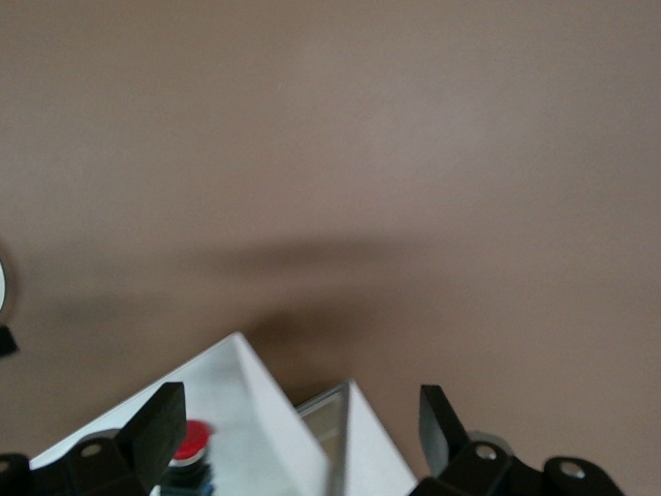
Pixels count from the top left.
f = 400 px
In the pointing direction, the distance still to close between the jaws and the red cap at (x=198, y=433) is 15.0 centimetres.
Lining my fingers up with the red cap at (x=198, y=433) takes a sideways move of 9.8 centimetres left.
